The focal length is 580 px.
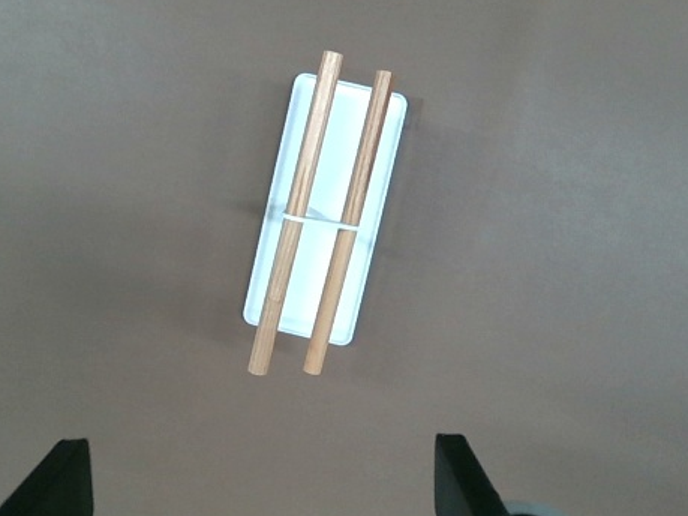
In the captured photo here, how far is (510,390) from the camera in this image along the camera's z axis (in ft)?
1.871

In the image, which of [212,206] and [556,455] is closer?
[212,206]

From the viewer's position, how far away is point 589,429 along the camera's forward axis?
1.891 feet

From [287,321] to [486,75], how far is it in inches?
11.49

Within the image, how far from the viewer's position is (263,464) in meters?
0.575

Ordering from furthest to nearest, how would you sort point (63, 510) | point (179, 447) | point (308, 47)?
point (179, 447) > point (308, 47) > point (63, 510)

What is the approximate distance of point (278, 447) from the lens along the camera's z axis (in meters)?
0.573

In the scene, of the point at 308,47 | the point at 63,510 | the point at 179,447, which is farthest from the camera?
the point at 179,447

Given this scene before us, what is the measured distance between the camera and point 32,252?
1.784 feet

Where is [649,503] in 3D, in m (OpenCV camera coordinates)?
(0.291, 0.233, 0.586)

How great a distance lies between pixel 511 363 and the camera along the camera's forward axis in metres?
0.567

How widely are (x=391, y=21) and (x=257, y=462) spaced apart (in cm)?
43.9

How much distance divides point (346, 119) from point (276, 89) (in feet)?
0.235

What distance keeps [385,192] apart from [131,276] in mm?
257

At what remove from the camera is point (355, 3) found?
0.522 meters

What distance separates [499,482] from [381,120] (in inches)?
14.64

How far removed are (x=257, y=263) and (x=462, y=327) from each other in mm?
203

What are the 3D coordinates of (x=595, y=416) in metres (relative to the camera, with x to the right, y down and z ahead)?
(0.238, 0.149, 0.575)

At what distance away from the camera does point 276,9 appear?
521 mm

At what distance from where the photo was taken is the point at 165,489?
577mm

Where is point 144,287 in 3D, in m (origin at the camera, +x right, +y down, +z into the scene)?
(-0.193, 0.028, 0.551)

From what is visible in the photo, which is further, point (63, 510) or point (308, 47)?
point (308, 47)
